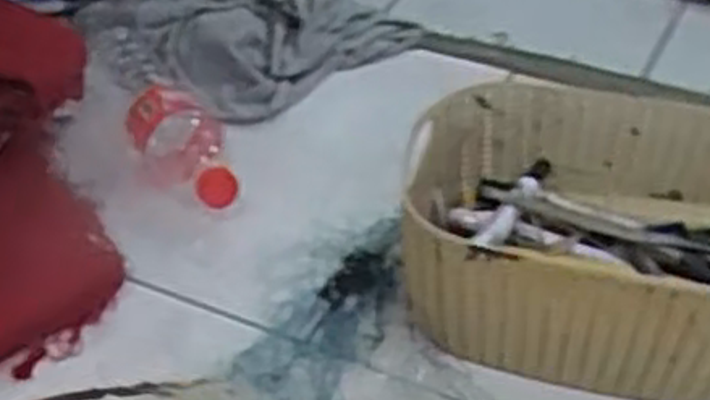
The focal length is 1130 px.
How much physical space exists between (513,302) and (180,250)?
0.260m

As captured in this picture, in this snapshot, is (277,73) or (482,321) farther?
(277,73)

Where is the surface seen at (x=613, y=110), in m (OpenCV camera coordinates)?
(0.175, -0.060, 0.795)

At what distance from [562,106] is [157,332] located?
0.318 m

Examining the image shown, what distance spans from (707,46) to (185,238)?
2.088ft

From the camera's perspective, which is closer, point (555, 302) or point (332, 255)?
point (555, 302)

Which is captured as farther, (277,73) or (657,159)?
(277,73)

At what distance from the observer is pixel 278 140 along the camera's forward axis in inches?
38.50

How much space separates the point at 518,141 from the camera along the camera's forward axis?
0.814 meters

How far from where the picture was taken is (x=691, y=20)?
48.54 inches

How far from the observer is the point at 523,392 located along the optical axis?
0.715m

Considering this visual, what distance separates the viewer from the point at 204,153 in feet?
2.880

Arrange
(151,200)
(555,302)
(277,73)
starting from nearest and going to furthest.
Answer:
(555,302) → (151,200) → (277,73)

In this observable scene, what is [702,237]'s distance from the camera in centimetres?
74.0

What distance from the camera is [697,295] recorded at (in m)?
0.632

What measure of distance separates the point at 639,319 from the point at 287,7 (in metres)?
0.515

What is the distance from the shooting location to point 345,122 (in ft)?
3.299

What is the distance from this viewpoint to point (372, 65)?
1066 millimetres

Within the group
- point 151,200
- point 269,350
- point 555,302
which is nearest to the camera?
point 555,302

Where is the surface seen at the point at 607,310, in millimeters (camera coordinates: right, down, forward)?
(142, 63, 653)

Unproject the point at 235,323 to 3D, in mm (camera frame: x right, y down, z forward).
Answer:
(-82, 84, 769)

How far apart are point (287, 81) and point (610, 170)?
312mm

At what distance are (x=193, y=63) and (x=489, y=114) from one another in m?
0.329
